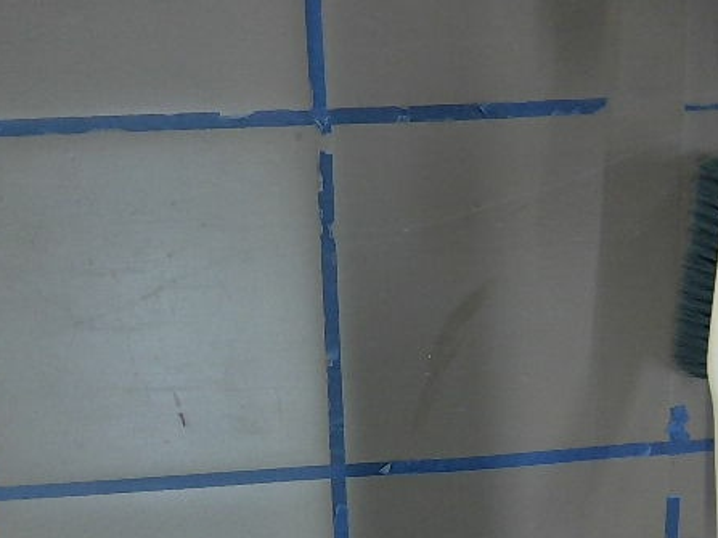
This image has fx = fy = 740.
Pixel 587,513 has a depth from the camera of 0.526m.
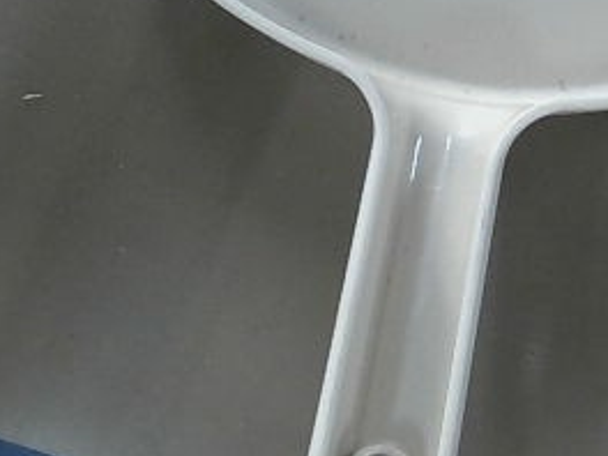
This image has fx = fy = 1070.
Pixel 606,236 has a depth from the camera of 0.298m.
